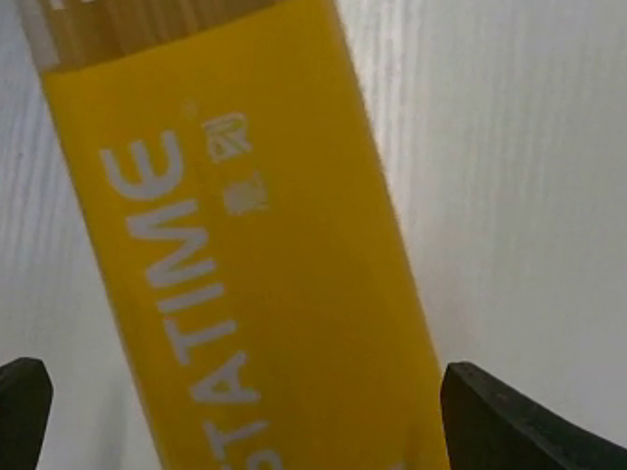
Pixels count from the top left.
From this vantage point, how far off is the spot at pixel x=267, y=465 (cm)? about 15.7 cm
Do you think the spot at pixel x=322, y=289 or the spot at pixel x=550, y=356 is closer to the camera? the spot at pixel x=322, y=289
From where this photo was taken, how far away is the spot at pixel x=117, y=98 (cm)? about 14.2 cm
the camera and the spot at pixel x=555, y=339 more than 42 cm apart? no
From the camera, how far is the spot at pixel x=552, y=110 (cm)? about 22.7 cm
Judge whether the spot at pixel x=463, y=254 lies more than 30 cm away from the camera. no
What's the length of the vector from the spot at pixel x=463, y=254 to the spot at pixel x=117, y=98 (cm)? about 12.1 cm
